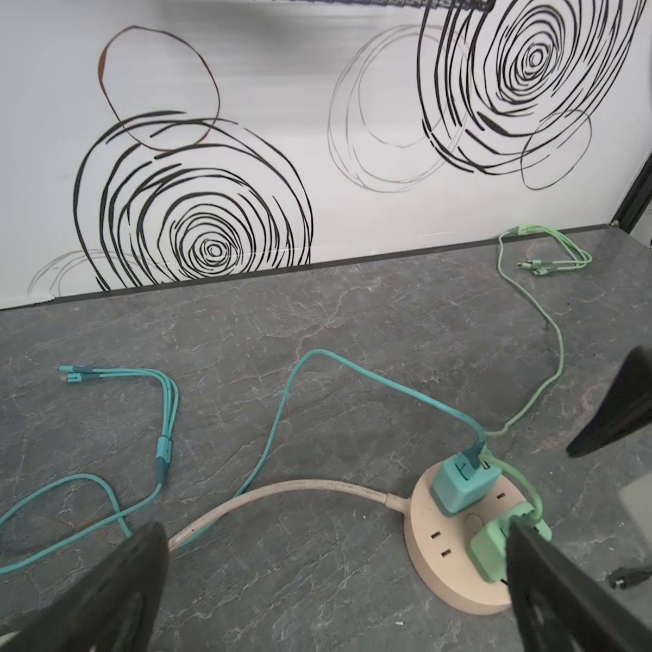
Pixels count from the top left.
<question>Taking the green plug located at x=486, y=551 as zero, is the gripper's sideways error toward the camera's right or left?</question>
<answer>left</answer>
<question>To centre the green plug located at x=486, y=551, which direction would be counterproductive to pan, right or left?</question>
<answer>left</answer>
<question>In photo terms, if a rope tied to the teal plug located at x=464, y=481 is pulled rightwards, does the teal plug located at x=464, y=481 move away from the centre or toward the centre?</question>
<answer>away from the centre</answer>
